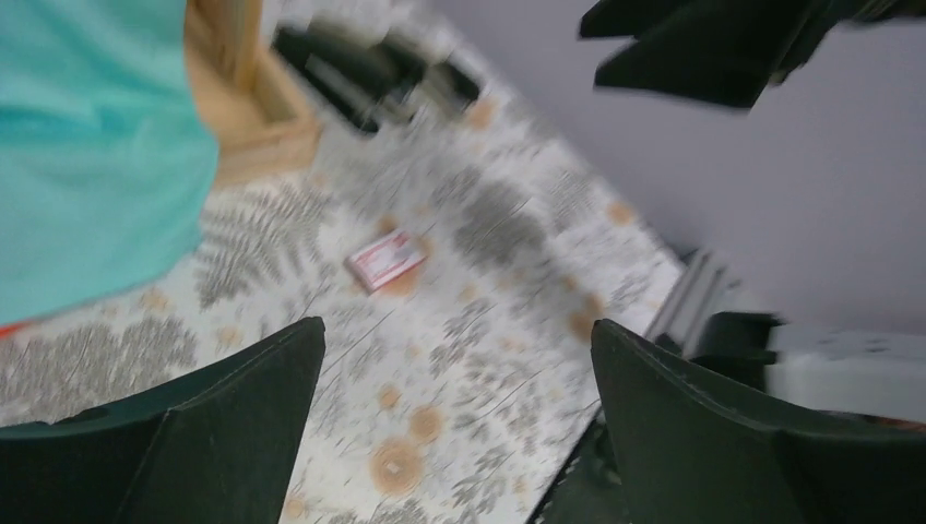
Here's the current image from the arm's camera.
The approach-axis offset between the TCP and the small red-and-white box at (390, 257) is 21.2 centimeters.
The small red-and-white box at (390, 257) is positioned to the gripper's left.
